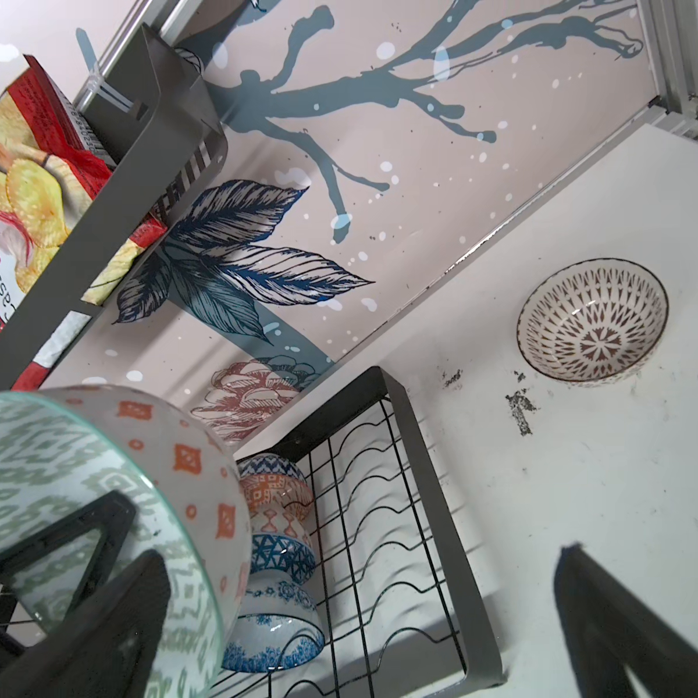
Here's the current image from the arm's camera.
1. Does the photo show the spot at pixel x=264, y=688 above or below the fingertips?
In the photo, the spot at pixel x=264, y=688 is below the fingertips.
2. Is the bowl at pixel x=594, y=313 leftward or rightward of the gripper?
The bowl at pixel x=594, y=313? right.
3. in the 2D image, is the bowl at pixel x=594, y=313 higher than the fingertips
Yes.
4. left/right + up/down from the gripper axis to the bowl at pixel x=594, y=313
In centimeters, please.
You'd move 22.5cm to the right and 5.7cm down.
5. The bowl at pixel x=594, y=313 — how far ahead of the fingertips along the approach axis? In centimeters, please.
The bowl at pixel x=594, y=313: 28.1cm.
